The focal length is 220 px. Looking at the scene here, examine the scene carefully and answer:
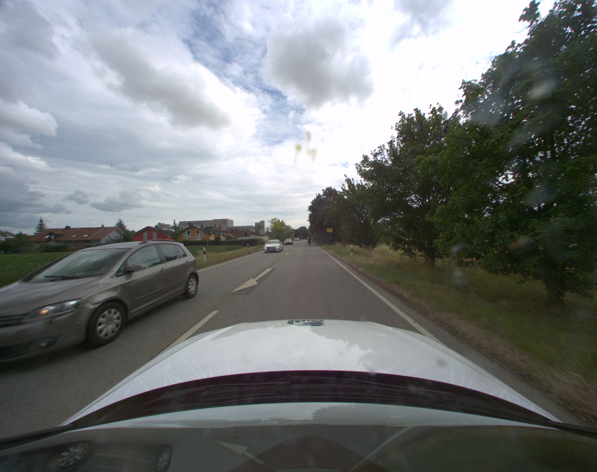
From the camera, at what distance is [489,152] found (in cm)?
427

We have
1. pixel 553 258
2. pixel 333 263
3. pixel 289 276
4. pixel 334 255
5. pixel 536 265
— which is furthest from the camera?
pixel 334 255

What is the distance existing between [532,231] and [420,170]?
9.35ft

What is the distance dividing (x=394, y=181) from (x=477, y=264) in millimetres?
4784

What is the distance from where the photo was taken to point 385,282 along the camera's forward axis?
6793 mm

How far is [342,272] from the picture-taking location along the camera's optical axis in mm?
9249

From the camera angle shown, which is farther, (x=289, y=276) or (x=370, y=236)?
(x=370, y=236)

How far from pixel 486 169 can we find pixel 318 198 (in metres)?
39.5

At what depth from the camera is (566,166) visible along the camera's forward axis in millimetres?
3286

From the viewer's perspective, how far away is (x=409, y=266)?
963 centimetres

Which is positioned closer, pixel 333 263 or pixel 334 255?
pixel 333 263

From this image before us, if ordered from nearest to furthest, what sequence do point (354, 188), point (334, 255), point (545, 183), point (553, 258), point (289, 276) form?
point (545, 183), point (553, 258), point (289, 276), point (334, 255), point (354, 188)

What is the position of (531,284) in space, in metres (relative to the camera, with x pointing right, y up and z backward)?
(5.40, -1.17, -5.27)

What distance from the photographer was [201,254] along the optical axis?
677 centimetres

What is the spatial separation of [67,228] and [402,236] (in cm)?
9000

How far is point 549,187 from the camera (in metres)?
3.81

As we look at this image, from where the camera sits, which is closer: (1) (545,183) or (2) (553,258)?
(1) (545,183)

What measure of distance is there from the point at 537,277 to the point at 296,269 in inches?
309

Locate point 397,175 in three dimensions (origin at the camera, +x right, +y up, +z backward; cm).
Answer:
(350, 216, -821)

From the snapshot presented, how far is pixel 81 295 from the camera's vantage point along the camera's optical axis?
3423mm

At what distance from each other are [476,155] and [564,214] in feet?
5.92

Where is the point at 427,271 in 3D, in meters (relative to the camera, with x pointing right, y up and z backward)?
(4.44, -1.28, -7.94)

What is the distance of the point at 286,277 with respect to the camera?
27.6 feet
